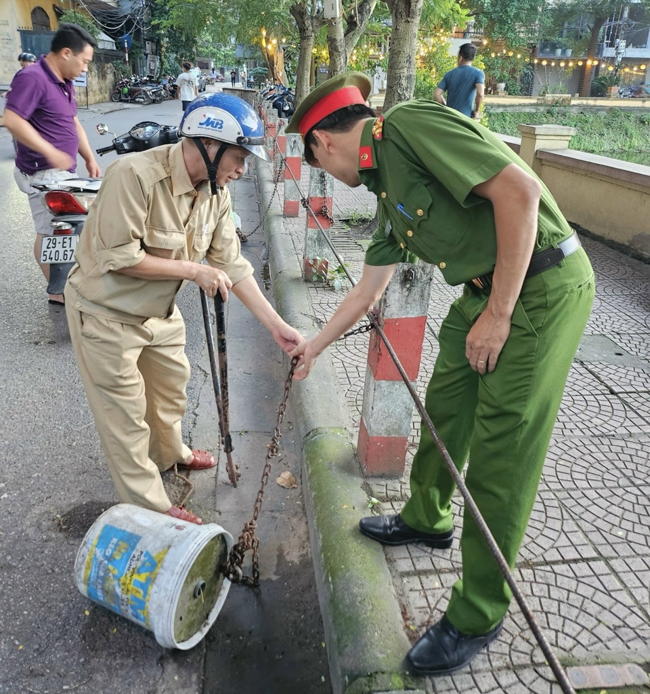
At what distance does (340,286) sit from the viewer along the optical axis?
578 centimetres

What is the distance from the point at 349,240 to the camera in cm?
763

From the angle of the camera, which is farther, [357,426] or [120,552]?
[357,426]

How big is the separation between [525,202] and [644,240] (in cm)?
640

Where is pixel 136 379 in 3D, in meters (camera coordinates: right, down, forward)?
(-0.83, 0.14, 2.67)

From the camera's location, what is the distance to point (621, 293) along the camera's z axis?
19.9 feet

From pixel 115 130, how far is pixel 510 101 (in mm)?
21559

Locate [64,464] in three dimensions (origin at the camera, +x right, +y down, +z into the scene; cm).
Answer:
(-144, 65, 336)

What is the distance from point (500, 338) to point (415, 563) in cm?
113

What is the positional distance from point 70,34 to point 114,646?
4508 mm

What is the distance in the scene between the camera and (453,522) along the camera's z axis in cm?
278

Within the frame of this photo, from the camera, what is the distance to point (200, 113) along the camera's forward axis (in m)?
2.41

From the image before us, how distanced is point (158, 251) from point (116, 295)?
0.25m

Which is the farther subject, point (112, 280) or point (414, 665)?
point (112, 280)

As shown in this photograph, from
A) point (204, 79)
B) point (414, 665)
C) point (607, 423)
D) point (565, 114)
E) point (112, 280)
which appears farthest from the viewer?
point (204, 79)

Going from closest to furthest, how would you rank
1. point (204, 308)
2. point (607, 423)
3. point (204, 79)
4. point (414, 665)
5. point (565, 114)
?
point (414, 665) → point (204, 308) → point (607, 423) → point (565, 114) → point (204, 79)

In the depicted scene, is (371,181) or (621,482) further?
(621,482)

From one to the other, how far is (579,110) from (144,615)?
116 ft

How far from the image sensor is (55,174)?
16.8 feet

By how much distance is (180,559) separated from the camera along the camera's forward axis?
6.95 ft

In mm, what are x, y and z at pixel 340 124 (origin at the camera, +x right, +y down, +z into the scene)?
(52, -759, 2068)

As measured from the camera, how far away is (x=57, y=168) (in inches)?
199

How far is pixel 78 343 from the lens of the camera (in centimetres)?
260
